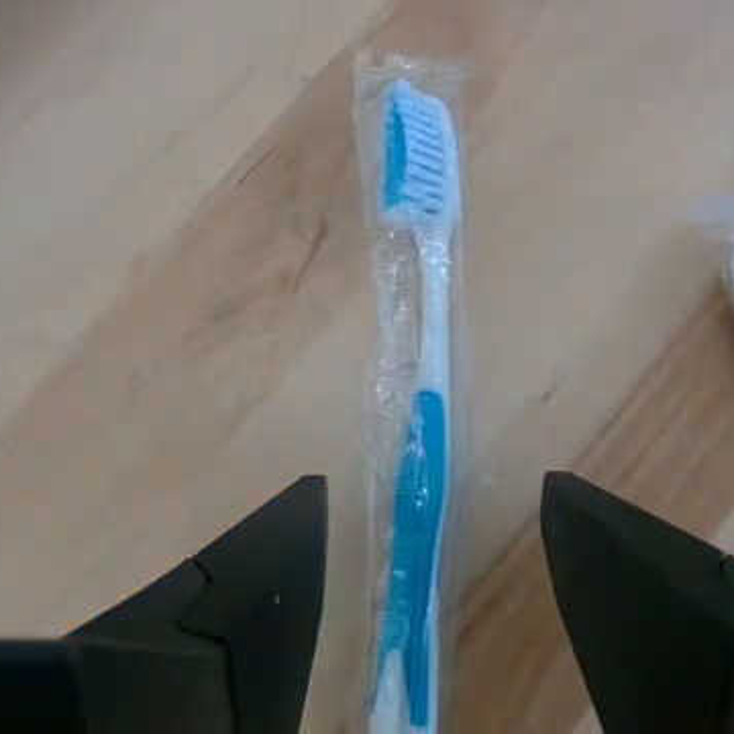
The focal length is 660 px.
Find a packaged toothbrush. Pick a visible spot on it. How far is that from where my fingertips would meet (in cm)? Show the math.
Where the fingertips would meet: at (442, 488), depth ≈ 11.0 cm
Packaged toothbrush: at (406, 88), depth ≈ 14.4 cm
Ahead = object depth - fingertip depth = 14.4 - 11.0 = 3.4 cm
Right of the fingertips ≈ -0.5 cm
Down from the fingertips ≈ -8.1 cm
Straight-line distance = √(ahead² + right² + down²) = √(3.4² + (-0.5)² + (-8.1)²) = 8.8 cm
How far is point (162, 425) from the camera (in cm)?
14.1
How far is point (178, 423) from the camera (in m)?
0.141
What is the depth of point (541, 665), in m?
0.123
